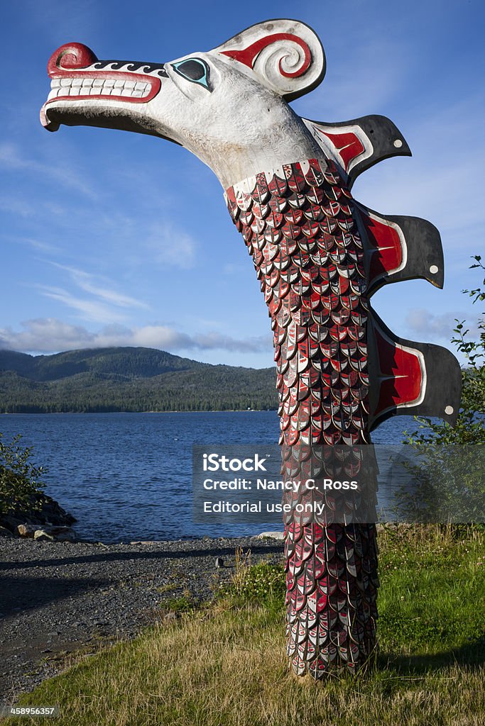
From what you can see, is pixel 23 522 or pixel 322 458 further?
pixel 23 522

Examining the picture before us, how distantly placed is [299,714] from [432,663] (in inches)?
51.6

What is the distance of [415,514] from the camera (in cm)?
762

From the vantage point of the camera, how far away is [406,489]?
764cm

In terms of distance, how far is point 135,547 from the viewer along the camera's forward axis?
9.55 m

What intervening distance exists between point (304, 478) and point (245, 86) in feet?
7.85

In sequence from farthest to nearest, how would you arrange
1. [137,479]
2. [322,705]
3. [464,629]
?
[137,479], [464,629], [322,705]

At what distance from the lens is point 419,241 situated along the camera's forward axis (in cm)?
334

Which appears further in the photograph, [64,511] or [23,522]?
[64,511]

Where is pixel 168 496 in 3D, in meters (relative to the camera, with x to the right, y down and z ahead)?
(-2.93, 5.31, 22.08)

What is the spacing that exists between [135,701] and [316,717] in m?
1.11

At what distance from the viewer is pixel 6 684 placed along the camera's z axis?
13.8ft

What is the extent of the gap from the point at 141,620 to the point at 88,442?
2120 inches

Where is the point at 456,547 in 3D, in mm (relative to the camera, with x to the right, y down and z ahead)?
(2658, 2300, 6922)

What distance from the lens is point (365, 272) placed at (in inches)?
131

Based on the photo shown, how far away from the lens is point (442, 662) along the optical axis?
3.78m

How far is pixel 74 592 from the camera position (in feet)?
22.1

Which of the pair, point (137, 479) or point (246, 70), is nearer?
point (246, 70)

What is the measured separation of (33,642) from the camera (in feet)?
16.8

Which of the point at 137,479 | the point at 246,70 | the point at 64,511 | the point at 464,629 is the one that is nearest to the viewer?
the point at 246,70

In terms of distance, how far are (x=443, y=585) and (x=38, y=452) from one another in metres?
43.6

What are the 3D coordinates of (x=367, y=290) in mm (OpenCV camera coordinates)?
(748, -436, 3332)

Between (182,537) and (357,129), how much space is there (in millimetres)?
13165
